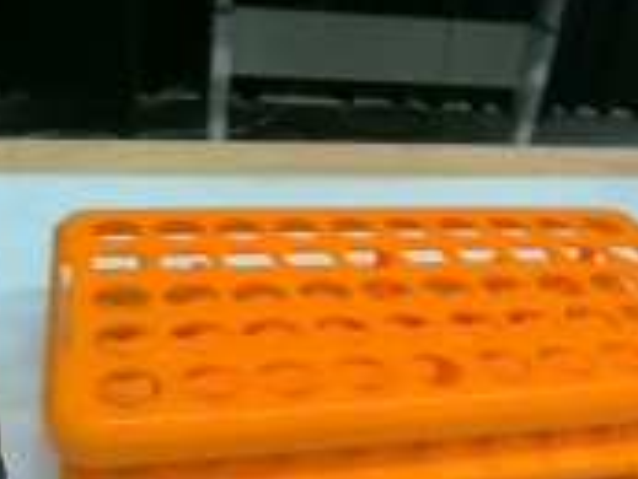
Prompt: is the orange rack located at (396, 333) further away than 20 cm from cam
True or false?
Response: True

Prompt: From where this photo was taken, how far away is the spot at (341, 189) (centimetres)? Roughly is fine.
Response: ~46 cm

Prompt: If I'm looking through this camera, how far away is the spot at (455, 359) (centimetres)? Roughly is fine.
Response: ~25 cm

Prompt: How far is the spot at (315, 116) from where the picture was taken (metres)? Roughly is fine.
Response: ~2.26 m

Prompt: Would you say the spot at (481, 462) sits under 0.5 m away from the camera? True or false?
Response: True

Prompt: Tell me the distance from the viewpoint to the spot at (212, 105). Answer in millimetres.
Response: ~1795 mm

